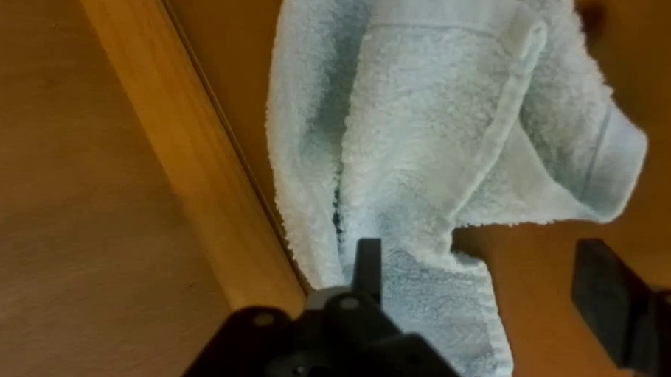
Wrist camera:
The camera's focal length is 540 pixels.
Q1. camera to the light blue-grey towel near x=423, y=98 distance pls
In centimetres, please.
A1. 17.6 centimeters

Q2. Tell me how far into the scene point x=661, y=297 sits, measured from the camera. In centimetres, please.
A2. 11.7 centimeters

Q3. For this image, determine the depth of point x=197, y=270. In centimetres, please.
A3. 28.1 centimeters

